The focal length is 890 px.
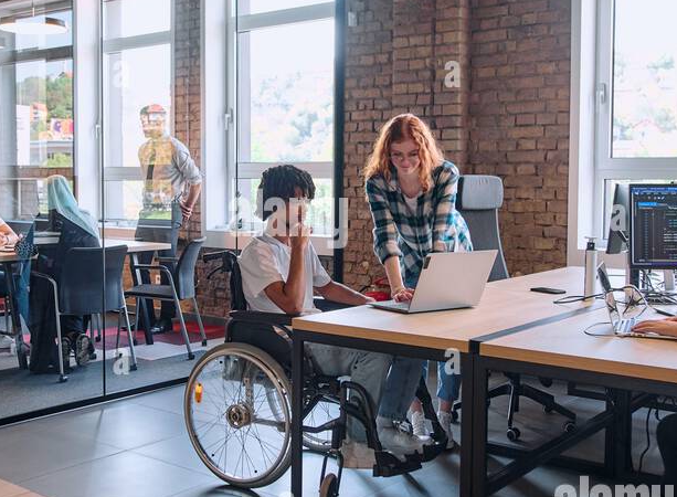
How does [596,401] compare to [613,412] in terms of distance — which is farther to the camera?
[596,401]

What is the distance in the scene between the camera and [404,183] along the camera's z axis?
3.99 m

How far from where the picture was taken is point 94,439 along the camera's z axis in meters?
4.41

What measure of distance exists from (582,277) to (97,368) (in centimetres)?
294

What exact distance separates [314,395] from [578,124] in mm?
3205

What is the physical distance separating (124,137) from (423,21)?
2.28 metres

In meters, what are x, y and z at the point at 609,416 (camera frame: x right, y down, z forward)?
(1.12, 0.70, 3.75)

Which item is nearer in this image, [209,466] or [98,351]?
[209,466]

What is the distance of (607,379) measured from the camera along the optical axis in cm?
254

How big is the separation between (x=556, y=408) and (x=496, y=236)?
1017 millimetres

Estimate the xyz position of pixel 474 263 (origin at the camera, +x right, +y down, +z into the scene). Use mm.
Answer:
(492, 56, 3291)

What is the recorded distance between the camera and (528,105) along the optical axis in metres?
5.93

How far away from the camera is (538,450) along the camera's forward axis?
11.0ft

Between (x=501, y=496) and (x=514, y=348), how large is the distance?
3.84 ft

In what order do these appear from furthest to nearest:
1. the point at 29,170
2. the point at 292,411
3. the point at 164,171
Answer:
the point at 164,171 > the point at 29,170 > the point at 292,411

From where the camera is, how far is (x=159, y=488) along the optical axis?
368 cm

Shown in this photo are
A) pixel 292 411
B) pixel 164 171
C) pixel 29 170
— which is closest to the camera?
pixel 292 411

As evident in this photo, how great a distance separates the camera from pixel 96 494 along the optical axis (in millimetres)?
3606

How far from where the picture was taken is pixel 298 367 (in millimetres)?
3192

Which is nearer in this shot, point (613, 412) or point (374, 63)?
point (613, 412)

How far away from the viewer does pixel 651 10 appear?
18.5 ft

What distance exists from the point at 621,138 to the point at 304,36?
2439 millimetres

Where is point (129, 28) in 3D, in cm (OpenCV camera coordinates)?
(-126, -133, 536)
